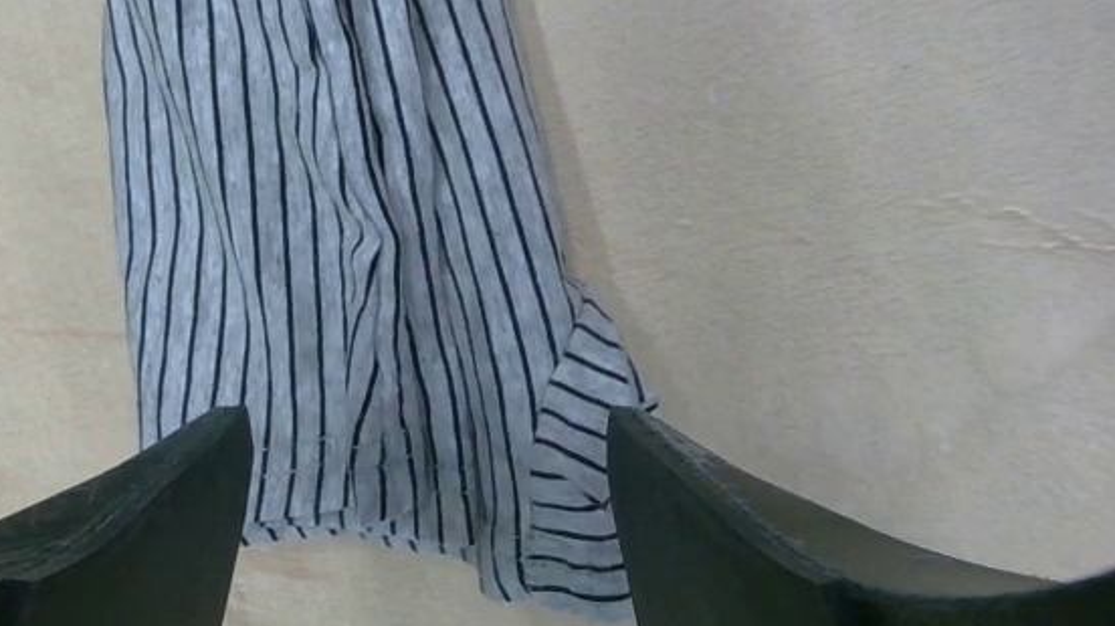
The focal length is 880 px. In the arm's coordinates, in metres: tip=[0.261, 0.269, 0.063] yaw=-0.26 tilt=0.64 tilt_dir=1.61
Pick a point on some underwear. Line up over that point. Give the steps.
Underwear: pixel (334, 152)
Going straight down, the gripper lands at: (468, 343)
Offset right in the image ≈ -0.026 m
Offset up in the image ≈ 0.042 m
Image right, in the arm's axes = (cos(yaw), sin(yaw)) = (cos(-0.26), sin(-0.26)) = (0.966, -0.257)
Image up, in the arm's axes = (-sin(yaw), cos(yaw)) = (0.257, 0.966)
Move = offset right * image right + offset up * image up = -0.026 * (0.966, -0.257) + 0.042 * (0.257, 0.966) = (-0.014, 0.047) m
Target = tip + move = (0.261, 0.269) + (-0.014, 0.047) = (0.247, 0.316) m
Length of the move = sqrt((-0.014)^2 + 0.047^2) = 0.049 m
Lined up before the move (within 0.02 m)? 0.049 >= 0.02, so no
